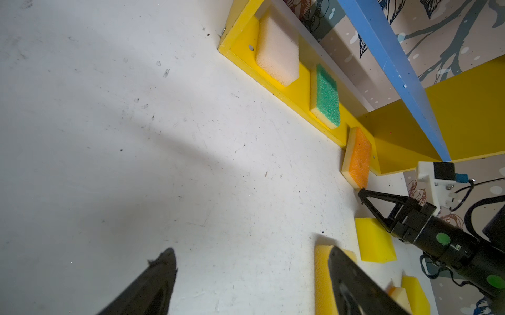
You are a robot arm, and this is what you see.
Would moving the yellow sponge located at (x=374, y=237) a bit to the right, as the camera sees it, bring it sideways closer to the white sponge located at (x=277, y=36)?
no
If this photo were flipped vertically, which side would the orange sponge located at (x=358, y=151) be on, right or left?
right
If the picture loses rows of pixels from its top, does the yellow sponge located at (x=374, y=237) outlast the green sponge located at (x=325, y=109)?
yes
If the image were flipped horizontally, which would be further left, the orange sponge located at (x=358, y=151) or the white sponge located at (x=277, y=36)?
the orange sponge
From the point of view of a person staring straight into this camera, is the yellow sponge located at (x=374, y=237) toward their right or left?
left
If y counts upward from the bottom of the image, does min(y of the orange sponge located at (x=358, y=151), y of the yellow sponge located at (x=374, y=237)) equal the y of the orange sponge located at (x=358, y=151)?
no
